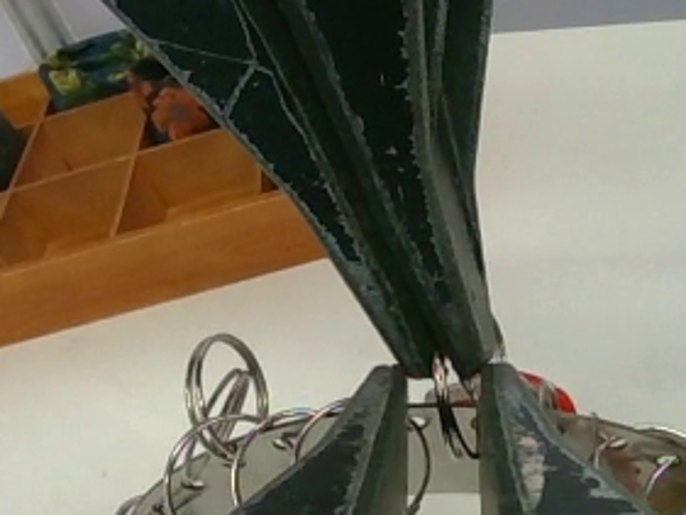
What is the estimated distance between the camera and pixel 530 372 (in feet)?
1.414

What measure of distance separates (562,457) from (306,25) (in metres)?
0.055

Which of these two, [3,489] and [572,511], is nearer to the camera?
[572,511]

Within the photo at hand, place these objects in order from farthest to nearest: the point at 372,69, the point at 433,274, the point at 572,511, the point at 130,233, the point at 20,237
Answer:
the point at 20,237 → the point at 130,233 → the point at 433,274 → the point at 372,69 → the point at 572,511

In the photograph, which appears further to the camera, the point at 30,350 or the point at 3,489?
the point at 30,350

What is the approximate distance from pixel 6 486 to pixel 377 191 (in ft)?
1.404

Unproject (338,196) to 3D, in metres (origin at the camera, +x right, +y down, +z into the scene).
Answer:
(0.000, -0.008, 0.120)

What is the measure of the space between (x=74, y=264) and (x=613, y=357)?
298mm

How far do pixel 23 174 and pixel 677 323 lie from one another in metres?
0.424

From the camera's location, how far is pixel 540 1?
71.5 centimetres

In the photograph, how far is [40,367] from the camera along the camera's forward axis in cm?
55.6

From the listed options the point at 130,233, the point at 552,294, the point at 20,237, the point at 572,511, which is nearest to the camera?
the point at 572,511

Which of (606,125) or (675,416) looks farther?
(606,125)

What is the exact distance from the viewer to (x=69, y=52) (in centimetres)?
71.8

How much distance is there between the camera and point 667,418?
1.274ft

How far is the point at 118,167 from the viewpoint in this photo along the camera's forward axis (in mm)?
601

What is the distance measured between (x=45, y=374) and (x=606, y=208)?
32.2 cm

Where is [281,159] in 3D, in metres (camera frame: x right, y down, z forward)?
(-0.007, -0.012, 0.116)

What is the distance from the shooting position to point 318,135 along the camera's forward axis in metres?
0.114

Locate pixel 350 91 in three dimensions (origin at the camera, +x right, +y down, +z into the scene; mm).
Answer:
(1, -19, 109)

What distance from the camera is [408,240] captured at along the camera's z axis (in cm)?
12.4

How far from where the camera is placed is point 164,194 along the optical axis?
0.608 meters
